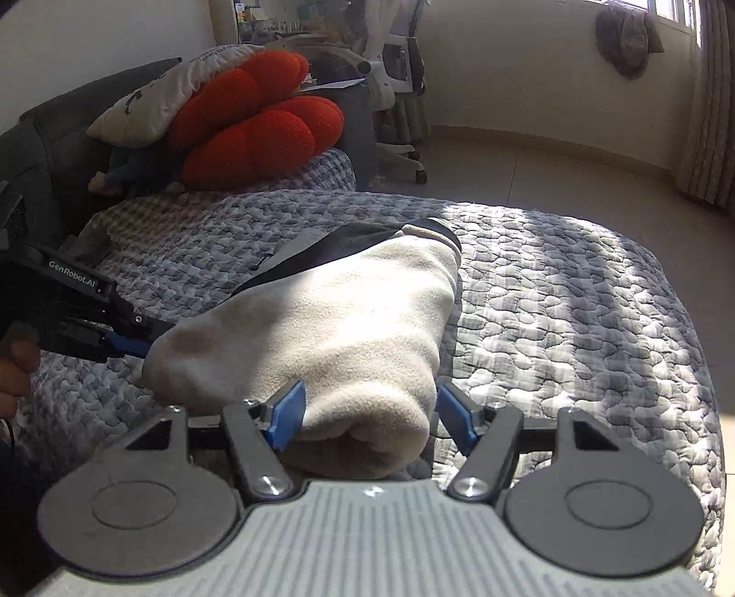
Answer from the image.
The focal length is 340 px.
What's the z-distance of point (595,70) from the camera, in m? Roughly 1.297 m from the viewpoint.
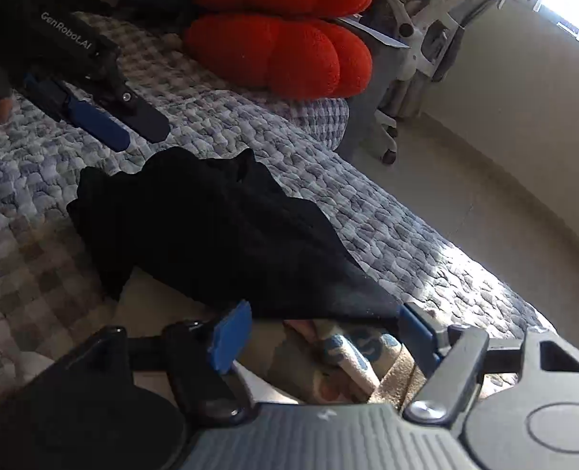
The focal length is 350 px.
What's the z-distance of point (187,376) from the camera, in m? Roughly 0.069 m from the viewpoint.
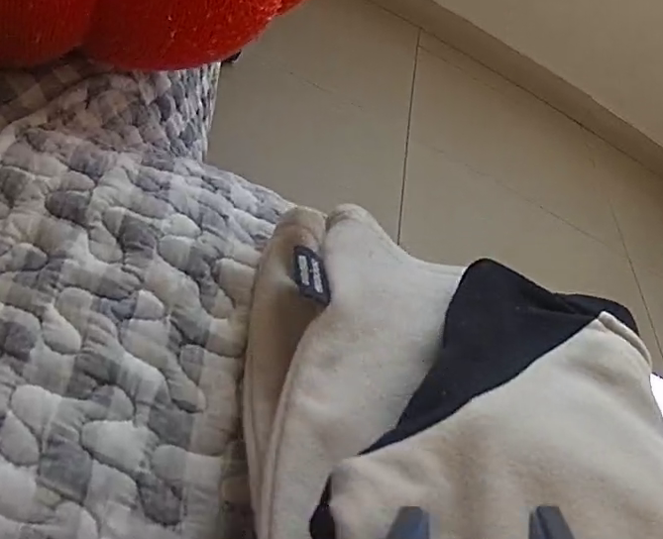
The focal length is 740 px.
What's the z-distance of point (13,532) from the camera, in m? Roughly 0.179 m from the viewpoint.
